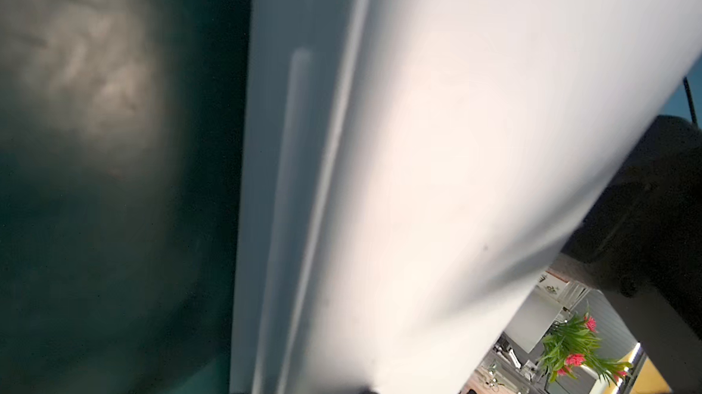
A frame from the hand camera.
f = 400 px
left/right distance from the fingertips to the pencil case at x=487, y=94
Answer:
2.4cm right.
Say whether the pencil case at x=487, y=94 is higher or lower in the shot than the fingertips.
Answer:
Higher.
